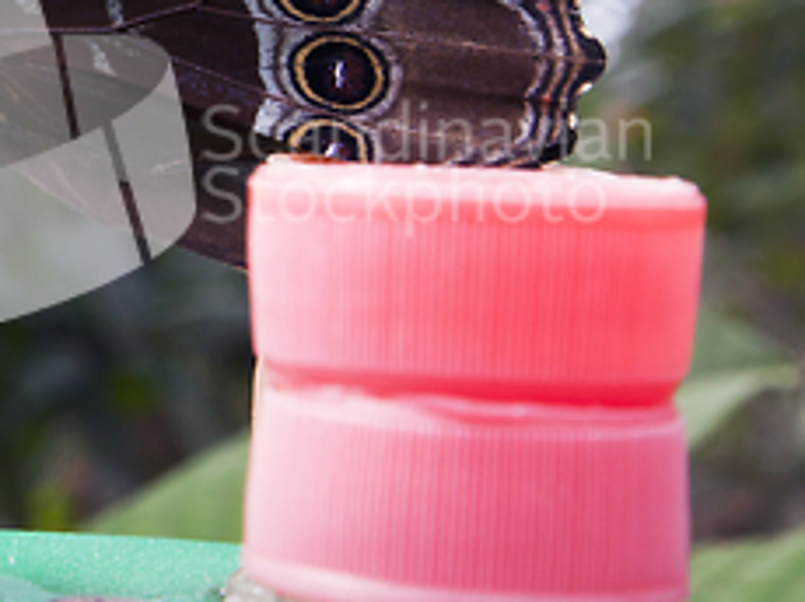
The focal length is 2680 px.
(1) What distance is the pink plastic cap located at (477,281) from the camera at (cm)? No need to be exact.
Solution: About 19 cm.
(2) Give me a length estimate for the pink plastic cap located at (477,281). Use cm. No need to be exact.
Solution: About 3 cm.
